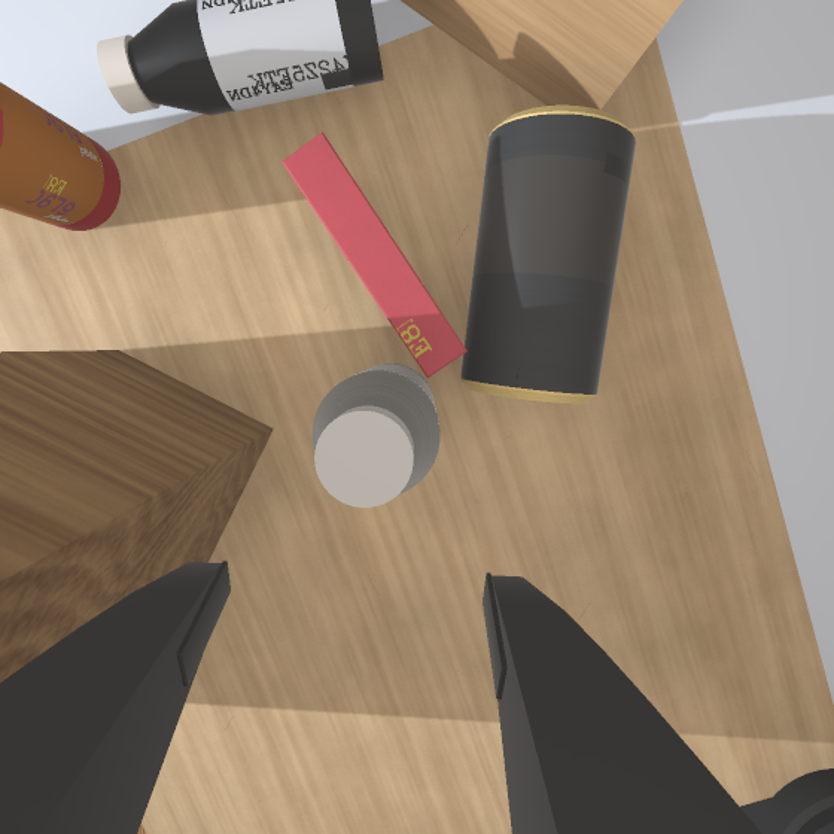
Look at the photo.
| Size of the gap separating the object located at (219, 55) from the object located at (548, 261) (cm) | 5.9 centimeters |
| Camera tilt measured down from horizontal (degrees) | 82° |
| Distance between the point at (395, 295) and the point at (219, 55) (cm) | 13.7 centimeters |
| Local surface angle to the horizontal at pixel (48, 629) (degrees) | 90° |
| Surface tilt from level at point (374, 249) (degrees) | 0° |
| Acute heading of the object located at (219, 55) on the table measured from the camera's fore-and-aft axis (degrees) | 75° |
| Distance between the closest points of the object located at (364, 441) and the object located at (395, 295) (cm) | 0.4 centimeters |
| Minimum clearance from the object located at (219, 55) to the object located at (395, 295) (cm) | 4.1 centimeters |
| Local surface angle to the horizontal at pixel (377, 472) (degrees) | 0° |
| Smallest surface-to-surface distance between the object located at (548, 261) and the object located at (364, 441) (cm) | 1.6 centimeters |
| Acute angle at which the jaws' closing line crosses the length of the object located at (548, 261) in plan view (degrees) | 87° |
